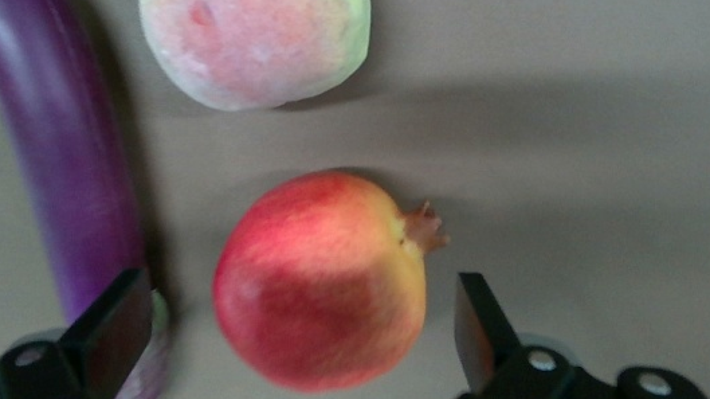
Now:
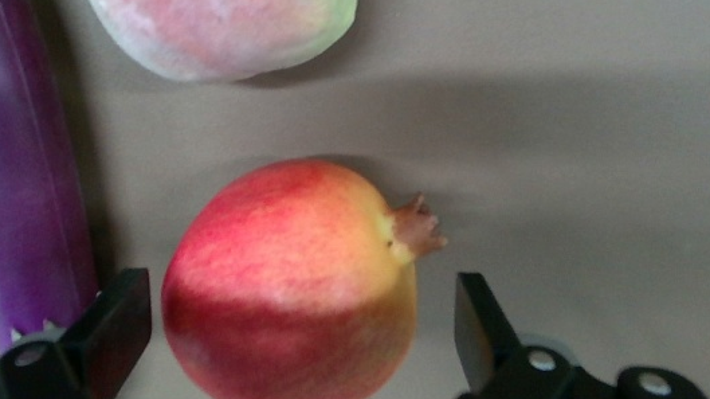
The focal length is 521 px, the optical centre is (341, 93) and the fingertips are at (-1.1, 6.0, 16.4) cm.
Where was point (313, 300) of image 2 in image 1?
[340, 288]
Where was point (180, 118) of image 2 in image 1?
[219, 139]
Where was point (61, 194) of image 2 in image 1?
[121, 206]
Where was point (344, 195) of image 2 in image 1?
[362, 202]
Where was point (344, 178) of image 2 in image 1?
[362, 187]
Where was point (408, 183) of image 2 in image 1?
[417, 188]
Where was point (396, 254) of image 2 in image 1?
[407, 250]
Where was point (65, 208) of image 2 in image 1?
[124, 219]
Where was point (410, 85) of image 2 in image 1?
[417, 104]
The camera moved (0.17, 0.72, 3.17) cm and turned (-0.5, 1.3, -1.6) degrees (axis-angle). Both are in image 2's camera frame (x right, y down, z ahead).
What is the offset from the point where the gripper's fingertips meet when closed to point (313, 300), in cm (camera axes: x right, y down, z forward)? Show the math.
Same point in image 1: (340, 288)
Lens distortion: small
With the camera's turn undone = (340, 288) rotated by (0.5, -1.3, 1.6) degrees = (323, 283)
Disparity in y = 283 - 300 = -17 px
Pixels from centre = 283 - 93 = 190 px
Depth = (focal length × move down - pixels from centre × move ahead) / disparity = (521 × 0.72 - 190 × 3.17) / (-17) = (375.12 - 602.3) / (-17) = -227.18 / (-17) = 13.4 cm
Right of the camera = (x - centre x) × depth / focal length = (313 - 341) × 13.4 / 521 = -0.7 cm
Down from the camera = (y - centre y) × depth / focal length = (300 - 93) × 13.4 / 521 = 5.3 cm
From the fingertips = (right, down, depth) - fingertips = (-0.7, 5.3, 13.4) - (-1.1, 6.0, 16.4) = (0.4, -0.7, -3.0) cm
Would the fingertips close on that exact spot? maybe
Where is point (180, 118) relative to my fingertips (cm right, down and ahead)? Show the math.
Same point in image 1: (219, 139)
Lens distortion: small
With the camera's turn undone = (219, 139) rotated by (0.5, -1.3, 1.6) degrees = (205, 131)
Disparity in x = 205 - 180 = 25 px
Pixels from centre = 205 - 341 = -136 px
Depth = (focal length × move right - pixels from centre × move ahead) / disparity = (521 × 0.17 - (-136) × 3.17) / 25 = (88.57 - (-431.12)) / 25 = 519.69 / 25 = 20.8 cm
Right of the camera = (x - centre x) × depth / focal length = (180 - 341) × 20.8 / 521 = -6.4 cm
Down from the camera = (y - centre y) × depth / focal length = (118 - 93) × 20.8 / 521 = 1.0 cm
From the fingertips = (right, down, depth) - fingertips = (-6.4, 1.0, 20.8) - (-1.1, 6.0, 16.4) = (-5.3, -5.0, 4.4) cm
Would the fingertips close on that exact spot? no
